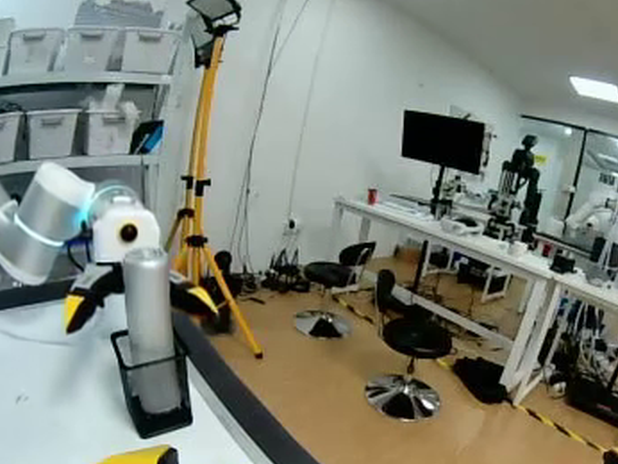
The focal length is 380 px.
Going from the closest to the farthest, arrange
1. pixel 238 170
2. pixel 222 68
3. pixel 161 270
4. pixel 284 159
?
1. pixel 161 270
2. pixel 222 68
3. pixel 238 170
4. pixel 284 159

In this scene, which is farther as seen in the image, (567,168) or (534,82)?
(567,168)

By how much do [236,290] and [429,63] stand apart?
2997mm

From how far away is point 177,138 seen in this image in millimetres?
2381

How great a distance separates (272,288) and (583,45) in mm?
3590

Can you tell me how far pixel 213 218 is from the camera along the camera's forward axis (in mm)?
2700

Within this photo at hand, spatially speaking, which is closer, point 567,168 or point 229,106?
point 229,106

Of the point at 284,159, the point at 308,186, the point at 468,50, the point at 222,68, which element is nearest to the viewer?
the point at 222,68

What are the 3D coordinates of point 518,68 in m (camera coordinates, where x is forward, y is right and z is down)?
(3.833, 2.423, -2.148)

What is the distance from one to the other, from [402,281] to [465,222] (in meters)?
1.328

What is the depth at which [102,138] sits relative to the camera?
1695 mm

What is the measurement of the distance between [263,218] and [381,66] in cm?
177.6

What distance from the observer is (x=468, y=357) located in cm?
210.7

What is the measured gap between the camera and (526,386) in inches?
64.92

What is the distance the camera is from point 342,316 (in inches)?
99.52

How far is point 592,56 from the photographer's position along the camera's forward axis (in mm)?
2653

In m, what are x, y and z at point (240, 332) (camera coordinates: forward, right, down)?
(2.176, -0.425, 0.584)

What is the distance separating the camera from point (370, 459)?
1.254 meters

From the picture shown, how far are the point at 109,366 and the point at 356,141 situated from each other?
311.9cm

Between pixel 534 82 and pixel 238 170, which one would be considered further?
pixel 534 82

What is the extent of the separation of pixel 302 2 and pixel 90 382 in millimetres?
3004

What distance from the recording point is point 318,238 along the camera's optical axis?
3338 millimetres

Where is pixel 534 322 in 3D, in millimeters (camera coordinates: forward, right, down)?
(1628, 1143, 440)
